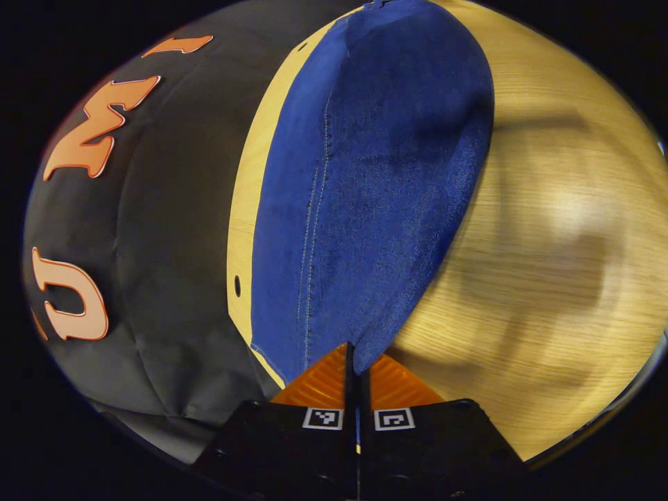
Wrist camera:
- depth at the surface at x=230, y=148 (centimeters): 47
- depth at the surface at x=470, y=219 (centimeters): 10
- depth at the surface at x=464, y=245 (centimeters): 11
